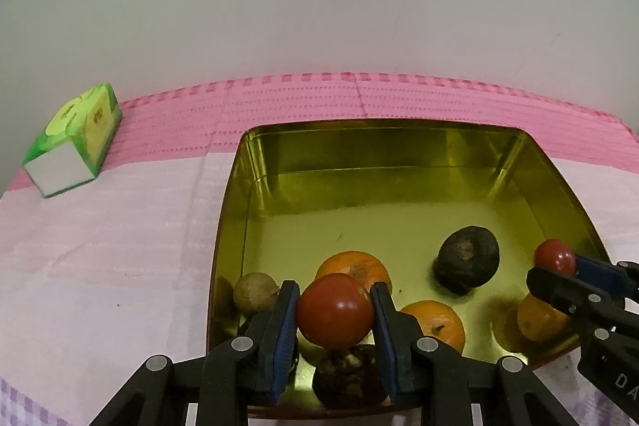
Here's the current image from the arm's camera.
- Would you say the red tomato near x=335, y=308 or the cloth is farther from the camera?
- the cloth
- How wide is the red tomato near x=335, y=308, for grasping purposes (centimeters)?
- approximately 2.9 cm
